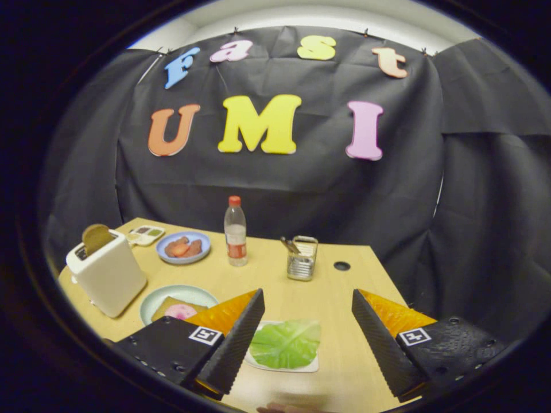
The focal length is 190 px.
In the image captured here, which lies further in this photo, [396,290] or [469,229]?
[469,229]

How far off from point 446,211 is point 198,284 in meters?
1.012

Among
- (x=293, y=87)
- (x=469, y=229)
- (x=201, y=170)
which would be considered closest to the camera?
(x=469, y=229)

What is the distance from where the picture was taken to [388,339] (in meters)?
0.056

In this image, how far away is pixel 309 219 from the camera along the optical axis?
0.810 meters

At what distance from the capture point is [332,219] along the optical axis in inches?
31.32

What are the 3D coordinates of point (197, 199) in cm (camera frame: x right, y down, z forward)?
(-38.9, -3.8, 85.2)

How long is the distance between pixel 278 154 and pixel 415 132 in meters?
0.648

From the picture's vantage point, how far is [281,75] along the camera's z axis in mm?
649

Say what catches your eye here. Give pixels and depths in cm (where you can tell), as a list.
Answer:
- blue plate [183, 248]: 55.5 cm
- toaster [107, 275]
- leafy greens [286, 343]: 24.1 cm
- metal holder [302, 258]: 46.9 cm
- bread slice [96, 237]
- table [336, 299]: 37.7 cm

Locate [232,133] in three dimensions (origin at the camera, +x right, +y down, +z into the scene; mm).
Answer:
(-210, -373, 759)

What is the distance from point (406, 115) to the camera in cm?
58.4

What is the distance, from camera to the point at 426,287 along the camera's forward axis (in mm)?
598

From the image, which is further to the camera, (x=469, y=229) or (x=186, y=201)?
(x=186, y=201)

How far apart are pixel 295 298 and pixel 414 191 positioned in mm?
733

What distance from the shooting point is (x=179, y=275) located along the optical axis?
0.457m

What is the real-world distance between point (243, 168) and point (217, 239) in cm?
36.0

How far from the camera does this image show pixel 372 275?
0.458 metres
